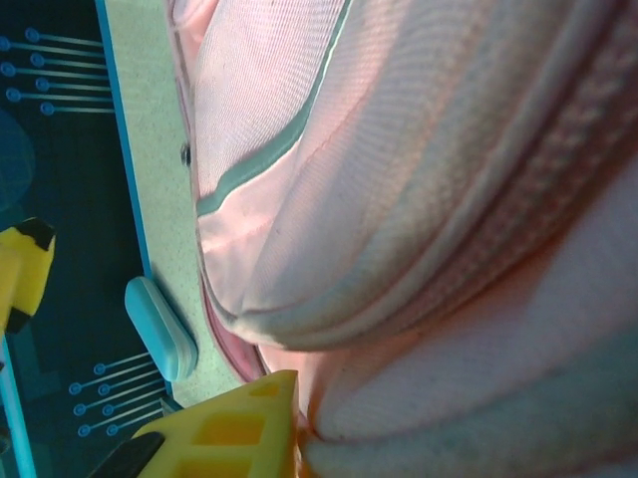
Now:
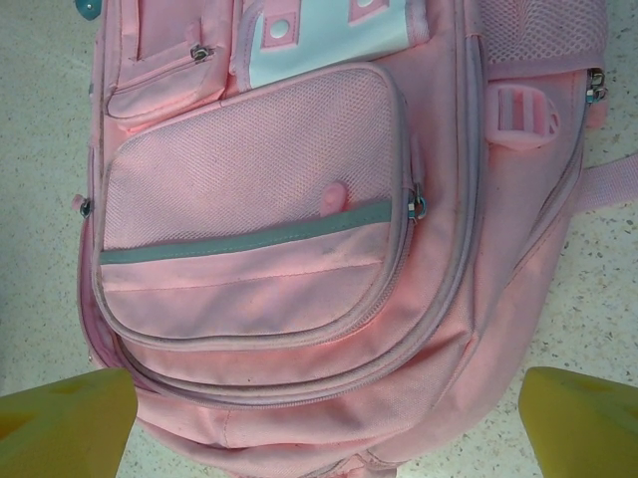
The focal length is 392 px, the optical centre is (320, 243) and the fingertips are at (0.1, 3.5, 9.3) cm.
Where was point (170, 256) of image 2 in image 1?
[236, 184]
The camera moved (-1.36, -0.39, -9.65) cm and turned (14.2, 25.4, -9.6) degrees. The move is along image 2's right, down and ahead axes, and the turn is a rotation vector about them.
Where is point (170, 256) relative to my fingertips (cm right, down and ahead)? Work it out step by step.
In image 1: (236, 184)
Lens distortion: small
Without the rotation = (236, 184) rotated by (-14.2, -25.4, 9.6) degrees = (28, 248)
Parallax in x = 28 - 170 = -142 px
Pixels from centre = 28 - 320 = -292 px
Depth = (focal length · move right - pixels from centre · move ahead) / parallax = (392 · (-1.36) - (-292) · (-9.65)) / (-142) = (-533.12 - 2817.8) / (-142) = -3350.92 / (-142) = 23.6 cm
Right of the camera = (x - centre x) · depth / focal length = (170 - 320) · 23.6 / 392 = -9.0 cm
Down from the camera = (y - centre y) · depth / focal length = (256 - 243) · 23.6 / 392 = 0.8 cm
From the fingertips = (right, down, depth) - fingertips = (-9.0, 0.8, 23.6) - (0.1, 3.5, 9.3) = (-9.1, -2.7, 14.3) cm
Between the fingers? no
